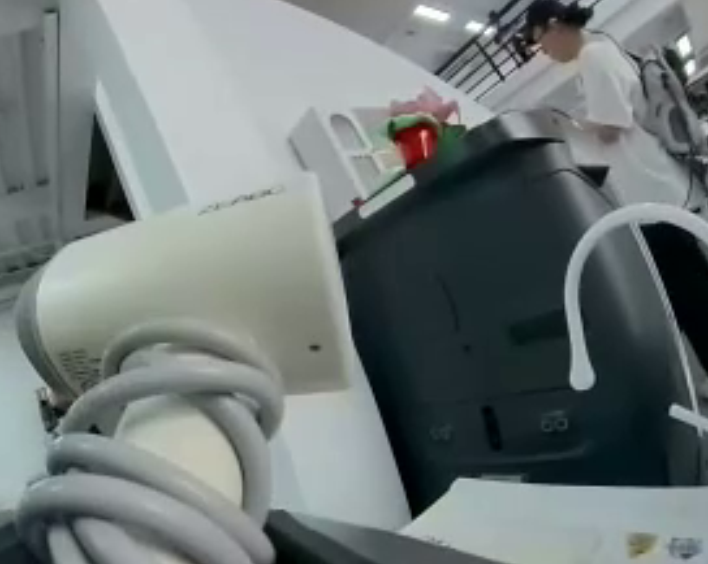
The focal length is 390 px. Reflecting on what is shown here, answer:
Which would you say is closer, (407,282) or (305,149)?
(407,282)

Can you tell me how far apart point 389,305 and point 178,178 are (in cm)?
51.5

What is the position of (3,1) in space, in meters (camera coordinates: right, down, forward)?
(-1.285, -1.289, 1.028)

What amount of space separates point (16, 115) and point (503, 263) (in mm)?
2542

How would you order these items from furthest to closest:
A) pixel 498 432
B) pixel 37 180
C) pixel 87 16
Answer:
pixel 37 180
pixel 87 16
pixel 498 432

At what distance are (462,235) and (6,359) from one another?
4.24 metres

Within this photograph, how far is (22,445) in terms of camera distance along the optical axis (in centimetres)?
269.5

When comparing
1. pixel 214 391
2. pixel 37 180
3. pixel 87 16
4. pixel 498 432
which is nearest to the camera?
pixel 214 391

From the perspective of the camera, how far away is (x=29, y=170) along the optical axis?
2.13 m

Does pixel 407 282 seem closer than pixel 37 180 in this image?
Yes

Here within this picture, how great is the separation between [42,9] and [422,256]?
1.77 meters

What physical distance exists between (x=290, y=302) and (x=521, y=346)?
2.252 feet

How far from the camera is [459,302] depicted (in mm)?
770

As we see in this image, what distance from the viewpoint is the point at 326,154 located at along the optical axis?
2.23 meters

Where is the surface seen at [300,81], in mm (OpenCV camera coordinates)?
(-280, -1381, 2659)

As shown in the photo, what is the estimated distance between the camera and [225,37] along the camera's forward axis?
95.43 inches

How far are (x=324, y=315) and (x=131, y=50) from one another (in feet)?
3.28

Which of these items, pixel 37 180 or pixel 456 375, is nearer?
pixel 456 375

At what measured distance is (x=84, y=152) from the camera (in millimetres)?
2040

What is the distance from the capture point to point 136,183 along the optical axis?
164.4 centimetres

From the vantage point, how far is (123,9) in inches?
31.68

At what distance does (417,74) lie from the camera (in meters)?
3.67

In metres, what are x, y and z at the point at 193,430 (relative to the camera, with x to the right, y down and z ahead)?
(-0.036, 0.036, 0.084)
